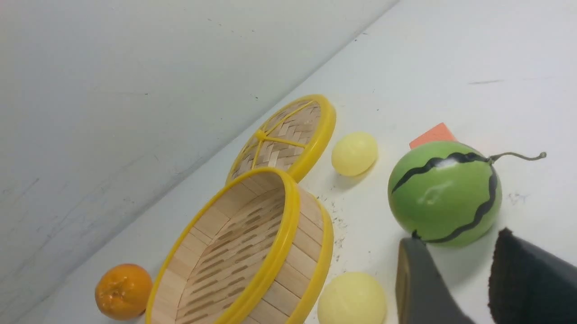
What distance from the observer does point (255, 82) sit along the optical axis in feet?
2.679

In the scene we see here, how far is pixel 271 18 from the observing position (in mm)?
752

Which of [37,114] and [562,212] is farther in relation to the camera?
[37,114]

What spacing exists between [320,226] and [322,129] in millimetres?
179

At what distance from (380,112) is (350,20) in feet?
1.102

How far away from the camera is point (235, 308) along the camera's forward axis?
0.340 metres

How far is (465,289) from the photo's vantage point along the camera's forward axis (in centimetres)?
27.9

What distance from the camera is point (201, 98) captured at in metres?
0.822

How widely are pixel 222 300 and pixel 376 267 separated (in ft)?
0.564

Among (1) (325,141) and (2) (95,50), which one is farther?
(2) (95,50)

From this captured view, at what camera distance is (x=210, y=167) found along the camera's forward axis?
0.831 metres

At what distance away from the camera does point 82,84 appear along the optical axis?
0.768 m

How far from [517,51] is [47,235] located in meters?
0.995

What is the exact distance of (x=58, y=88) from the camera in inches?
30.14

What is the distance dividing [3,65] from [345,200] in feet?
2.228

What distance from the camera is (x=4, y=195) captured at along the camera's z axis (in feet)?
2.866

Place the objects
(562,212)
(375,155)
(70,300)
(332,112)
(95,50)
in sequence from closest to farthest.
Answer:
(562,212) → (375,155) → (332,112) → (95,50) → (70,300)

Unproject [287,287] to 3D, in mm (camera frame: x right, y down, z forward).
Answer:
(-9, 104, 357)

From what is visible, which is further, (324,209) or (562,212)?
(324,209)

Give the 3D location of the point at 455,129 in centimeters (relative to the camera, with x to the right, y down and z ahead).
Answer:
(15.1, -3.8, 39.1)

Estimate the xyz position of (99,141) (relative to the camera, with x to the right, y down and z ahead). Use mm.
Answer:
(-403, -56, 840)

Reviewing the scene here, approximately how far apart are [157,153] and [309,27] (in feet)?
1.340

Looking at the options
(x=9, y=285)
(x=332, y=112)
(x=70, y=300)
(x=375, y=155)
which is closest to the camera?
(x=375, y=155)
